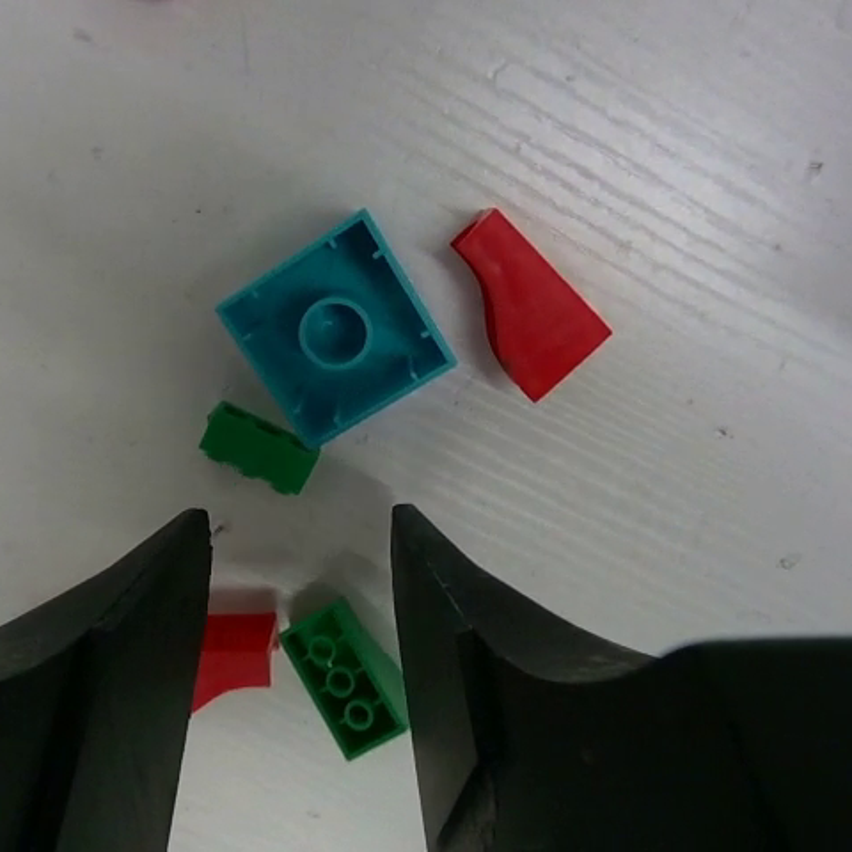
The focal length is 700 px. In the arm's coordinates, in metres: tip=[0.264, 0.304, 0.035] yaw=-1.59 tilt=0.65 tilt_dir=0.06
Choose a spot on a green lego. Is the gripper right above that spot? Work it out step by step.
Green lego: pixel (354, 684)
Going straight down, the gripper lands at: (304, 507)
Error right in the image ~ 0.011 m
Error up in the image ~ -0.038 m
Image right, in the arm's axes = (cos(yaw), sin(yaw)) = (cos(-1.59), sin(-1.59)) = (-0.019, -1.000)
Image up, in the arm's axes = (-sin(yaw), cos(yaw)) = (1.000, -0.019)
Move = error right * image right + error up * image up = 0.011 * (-0.019, -1.000) + (-0.038) * (1.000, -0.019) = (-0.038, -0.010) m
New position = tip + move = (0.264, 0.304) + (-0.038, -0.010) = (0.226, 0.294) m
Length of the move = sqrt((-0.038)**2 + (-0.010)**2) = 0.039 m
Lined up (within 0.02 m)? 0.039 >= 0.02, so no
